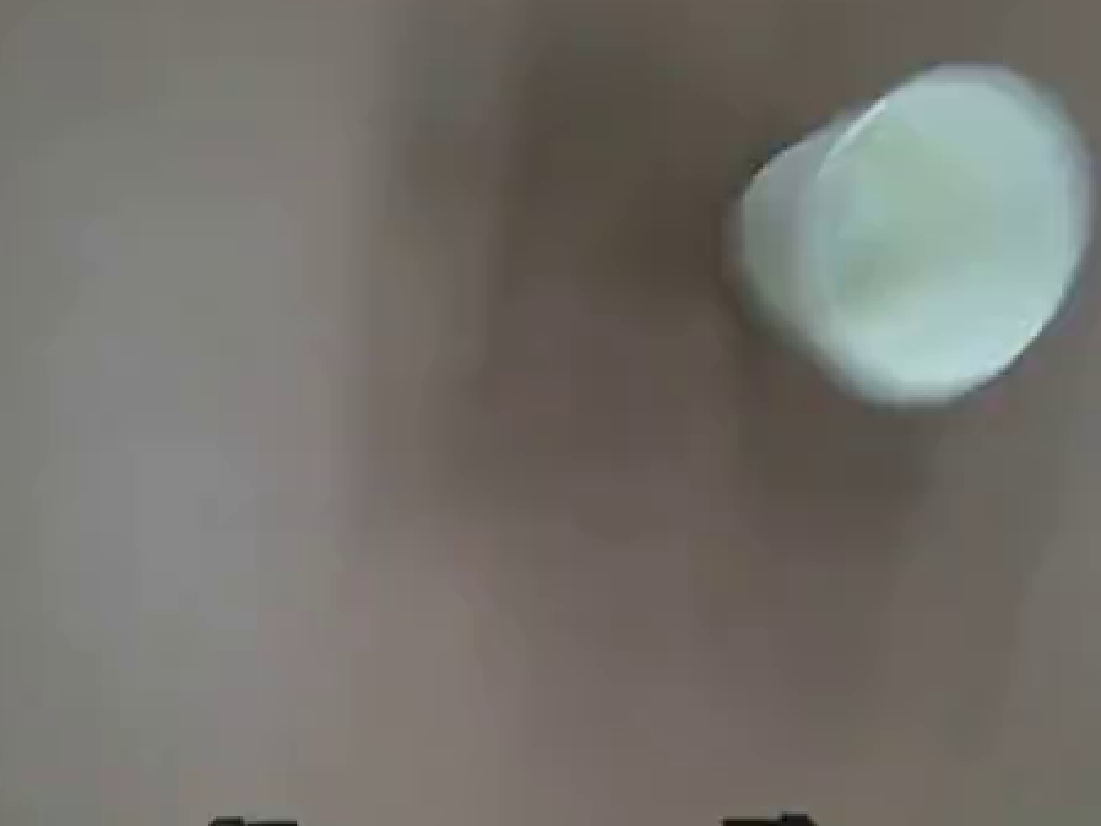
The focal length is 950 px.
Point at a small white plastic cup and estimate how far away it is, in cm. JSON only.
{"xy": [915, 234], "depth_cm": 23.6}
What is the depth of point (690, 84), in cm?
29.4
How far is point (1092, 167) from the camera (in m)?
0.328
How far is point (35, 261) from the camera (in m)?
0.276
